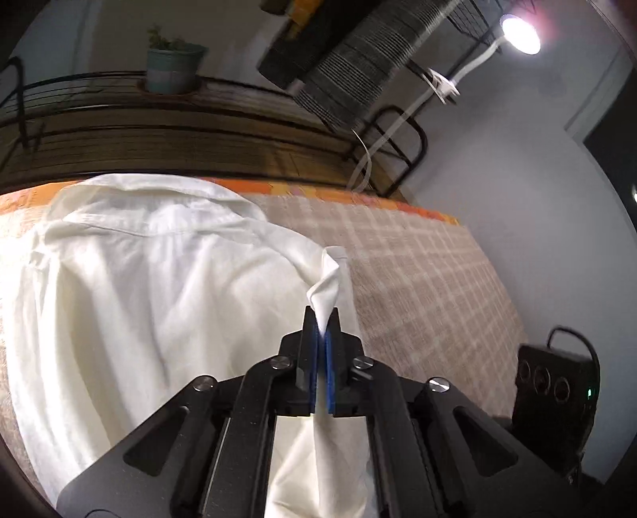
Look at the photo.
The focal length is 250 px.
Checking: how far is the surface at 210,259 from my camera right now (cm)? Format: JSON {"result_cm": 13.4}
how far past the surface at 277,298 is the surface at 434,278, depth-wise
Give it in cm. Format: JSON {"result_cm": 15.8}
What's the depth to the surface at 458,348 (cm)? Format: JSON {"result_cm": 25.7}
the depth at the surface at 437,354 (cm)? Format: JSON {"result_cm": 23.1}
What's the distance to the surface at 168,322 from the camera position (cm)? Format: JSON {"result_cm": 10.6}
